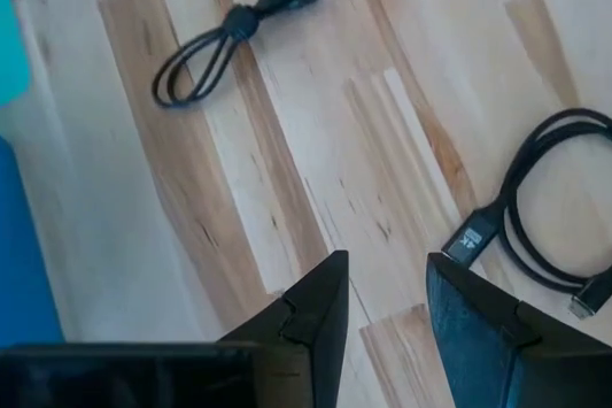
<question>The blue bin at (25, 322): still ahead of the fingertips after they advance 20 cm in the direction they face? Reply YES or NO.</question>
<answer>NO</answer>
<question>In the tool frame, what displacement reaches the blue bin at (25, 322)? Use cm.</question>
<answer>left 19.0; down 6.8; forward 6.8</answer>
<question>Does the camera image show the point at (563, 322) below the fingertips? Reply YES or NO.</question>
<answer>YES</answer>
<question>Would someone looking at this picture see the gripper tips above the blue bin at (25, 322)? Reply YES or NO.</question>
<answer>YES</answer>
